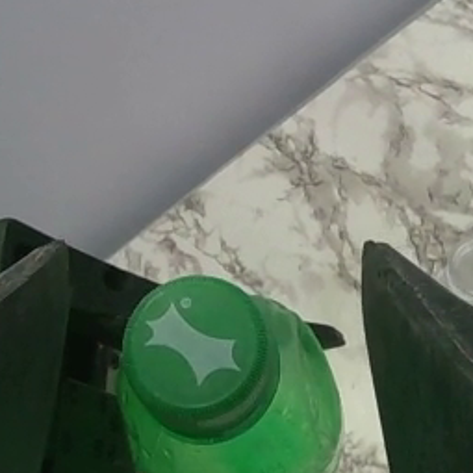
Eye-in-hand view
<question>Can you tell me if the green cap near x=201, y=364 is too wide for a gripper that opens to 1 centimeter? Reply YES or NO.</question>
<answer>YES</answer>
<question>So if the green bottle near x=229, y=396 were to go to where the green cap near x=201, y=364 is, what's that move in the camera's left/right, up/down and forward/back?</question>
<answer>Left by 0.6 centimeters, then up by 0.6 centimeters, then forward by 0.2 centimeters</answer>
